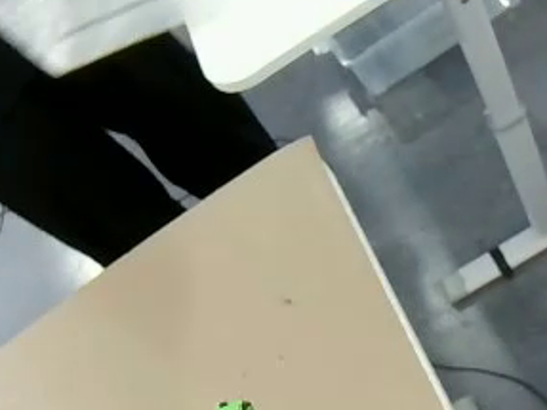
Operator: what depth is the spot at pixel [462, 195] at
[metres] Format: JSON
Robot: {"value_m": 1.72}
Operator: which is nearer, the spot at pixel [446, 224] or the spot at pixel [345, 121]
Format: JSON
Robot: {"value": "spot at pixel [446, 224]"}
Operator: Tell me the distance between the spot at pixel [462, 195] and the spot at pixel [345, 121]. [metres] Format: JSON
Robot: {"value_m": 0.47}
Operator: which is deeper the spot at pixel [12, 136] or the spot at pixel [399, 111]
Format: JSON
Robot: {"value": "spot at pixel [399, 111]"}
Operator: Is the separation between the spot at pixel [405, 187] and the camera under 1.2m? Format: JSON
Robot: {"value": false}
Operator: What's the camera's distance to the spot at pixel [406, 105]? [metres] Format: JSON
Robot: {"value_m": 1.96}
